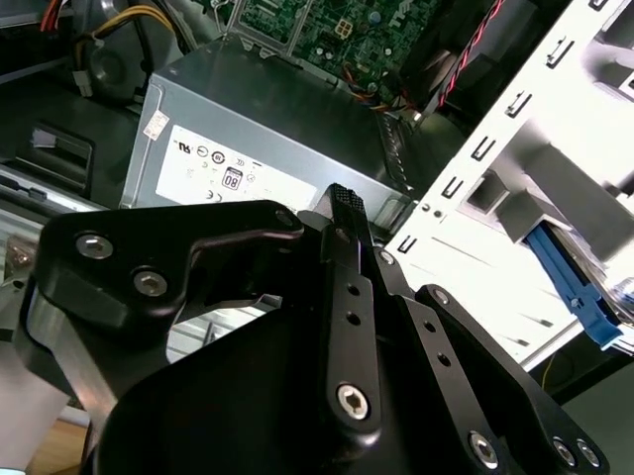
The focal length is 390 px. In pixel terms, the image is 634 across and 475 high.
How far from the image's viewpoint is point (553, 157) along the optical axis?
1.074 feet

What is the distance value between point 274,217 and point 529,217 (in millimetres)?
309

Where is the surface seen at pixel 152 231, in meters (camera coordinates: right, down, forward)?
(-0.035, -0.001, 0.084)

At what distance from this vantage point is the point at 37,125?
196 millimetres

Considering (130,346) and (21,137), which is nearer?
(130,346)

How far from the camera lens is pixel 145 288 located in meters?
0.070

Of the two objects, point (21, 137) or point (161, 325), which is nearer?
point (161, 325)

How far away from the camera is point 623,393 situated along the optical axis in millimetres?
1582

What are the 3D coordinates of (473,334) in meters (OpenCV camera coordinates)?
(0.042, 0.027, 0.105)

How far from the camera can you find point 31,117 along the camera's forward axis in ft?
0.890

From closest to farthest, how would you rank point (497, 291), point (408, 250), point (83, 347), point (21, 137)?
point (83, 347)
point (408, 250)
point (21, 137)
point (497, 291)

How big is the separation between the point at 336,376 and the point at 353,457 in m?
0.012

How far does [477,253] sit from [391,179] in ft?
0.804

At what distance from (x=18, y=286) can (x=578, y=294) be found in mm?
557

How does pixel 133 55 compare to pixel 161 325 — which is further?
pixel 133 55

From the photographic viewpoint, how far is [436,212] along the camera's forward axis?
191mm

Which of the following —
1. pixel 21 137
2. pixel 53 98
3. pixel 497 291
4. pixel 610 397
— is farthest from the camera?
pixel 610 397

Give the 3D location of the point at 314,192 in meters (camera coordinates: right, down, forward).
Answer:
(-0.001, -0.023, 0.206)

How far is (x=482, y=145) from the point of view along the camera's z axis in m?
0.171

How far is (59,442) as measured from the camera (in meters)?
0.888

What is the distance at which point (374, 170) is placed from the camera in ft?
0.691

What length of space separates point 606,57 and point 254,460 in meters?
0.374

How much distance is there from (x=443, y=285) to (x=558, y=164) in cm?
17.6
